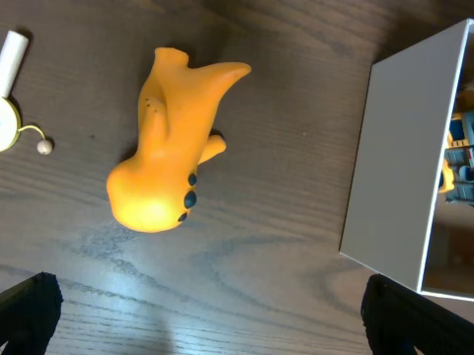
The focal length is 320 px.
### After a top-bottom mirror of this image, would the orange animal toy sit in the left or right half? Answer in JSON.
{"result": "left"}

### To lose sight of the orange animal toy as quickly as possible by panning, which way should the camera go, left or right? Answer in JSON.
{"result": "right"}

